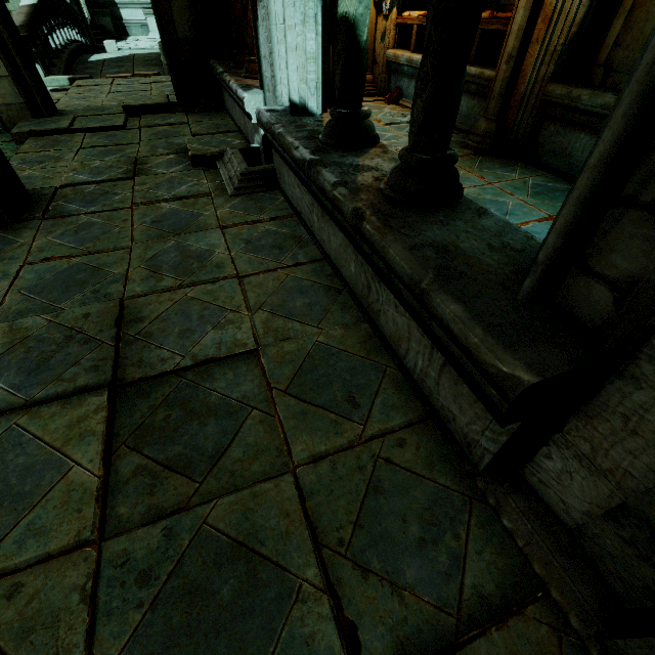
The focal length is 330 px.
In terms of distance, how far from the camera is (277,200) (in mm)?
3471

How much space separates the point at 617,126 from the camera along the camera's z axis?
0.76 m

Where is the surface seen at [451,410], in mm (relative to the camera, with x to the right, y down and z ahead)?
(577, 387, 1519)

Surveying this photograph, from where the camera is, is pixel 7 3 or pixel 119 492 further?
pixel 7 3

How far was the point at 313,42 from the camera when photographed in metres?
2.63

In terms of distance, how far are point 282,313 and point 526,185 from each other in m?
3.50

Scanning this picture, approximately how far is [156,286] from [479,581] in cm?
254

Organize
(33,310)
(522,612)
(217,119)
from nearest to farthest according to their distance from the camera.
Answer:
(522,612), (33,310), (217,119)

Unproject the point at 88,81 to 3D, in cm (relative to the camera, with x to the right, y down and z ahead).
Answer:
(-605, -623, 829)

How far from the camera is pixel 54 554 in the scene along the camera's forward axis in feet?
4.17

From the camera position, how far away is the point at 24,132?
5.04 metres

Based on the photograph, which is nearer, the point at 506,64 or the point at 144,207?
the point at 144,207

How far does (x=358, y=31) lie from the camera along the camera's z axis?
1.96 meters

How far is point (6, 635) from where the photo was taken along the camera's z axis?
1.11 m

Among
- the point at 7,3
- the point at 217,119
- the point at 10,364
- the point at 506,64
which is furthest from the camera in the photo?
the point at 7,3

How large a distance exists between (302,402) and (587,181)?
4.70ft

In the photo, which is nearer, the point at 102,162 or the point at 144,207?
the point at 144,207

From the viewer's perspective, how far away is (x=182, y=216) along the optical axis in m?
3.28

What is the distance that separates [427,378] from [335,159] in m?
1.54

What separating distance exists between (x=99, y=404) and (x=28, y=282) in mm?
1531

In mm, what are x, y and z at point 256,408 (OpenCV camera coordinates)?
(-381, 436, 1756)

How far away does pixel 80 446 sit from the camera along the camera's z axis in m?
1.56

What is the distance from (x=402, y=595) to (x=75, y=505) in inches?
53.9
